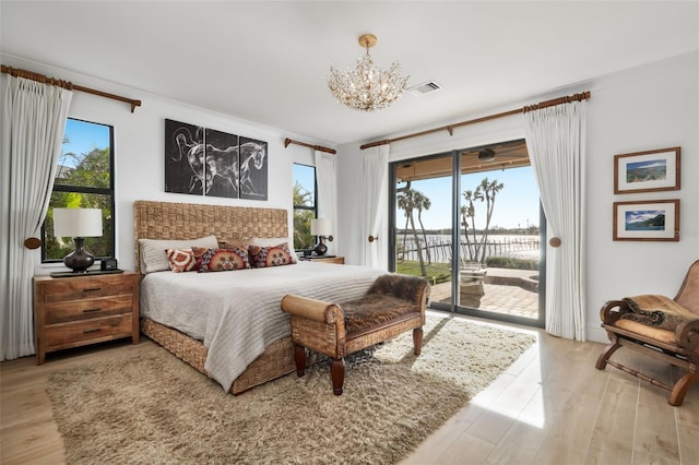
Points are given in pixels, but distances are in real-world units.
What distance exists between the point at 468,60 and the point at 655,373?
9.84 ft

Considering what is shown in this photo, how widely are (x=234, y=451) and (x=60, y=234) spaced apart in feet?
8.17

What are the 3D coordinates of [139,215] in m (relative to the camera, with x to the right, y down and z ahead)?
(-2.32, -0.19, 3.54)

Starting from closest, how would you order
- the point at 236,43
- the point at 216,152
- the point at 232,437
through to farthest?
the point at 232,437 < the point at 236,43 < the point at 216,152

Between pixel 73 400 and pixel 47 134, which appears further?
pixel 47 134

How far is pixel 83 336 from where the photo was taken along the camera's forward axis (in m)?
2.86

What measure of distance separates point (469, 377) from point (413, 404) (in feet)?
2.09

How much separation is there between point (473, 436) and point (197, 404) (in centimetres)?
168

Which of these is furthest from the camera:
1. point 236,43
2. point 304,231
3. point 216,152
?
point 304,231

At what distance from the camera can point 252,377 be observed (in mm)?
2213

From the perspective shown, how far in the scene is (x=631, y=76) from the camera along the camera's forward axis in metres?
3.09

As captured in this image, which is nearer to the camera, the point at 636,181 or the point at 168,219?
the point at 636,181

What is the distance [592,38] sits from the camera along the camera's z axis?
259 cm

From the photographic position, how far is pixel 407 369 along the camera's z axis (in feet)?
8.41

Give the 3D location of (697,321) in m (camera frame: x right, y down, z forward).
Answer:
(2.20, 0.56, 2.03)

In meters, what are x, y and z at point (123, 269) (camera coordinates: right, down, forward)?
(-2.45, 0.40, 3.49)

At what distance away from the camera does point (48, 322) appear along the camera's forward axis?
2705 millimetres

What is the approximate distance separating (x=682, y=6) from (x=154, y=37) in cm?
386

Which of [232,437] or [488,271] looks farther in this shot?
[488,271]

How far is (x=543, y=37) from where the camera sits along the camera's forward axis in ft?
8.43

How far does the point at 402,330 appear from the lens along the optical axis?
2660 millimetres

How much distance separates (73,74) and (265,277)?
2.77m

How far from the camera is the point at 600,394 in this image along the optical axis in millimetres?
2201
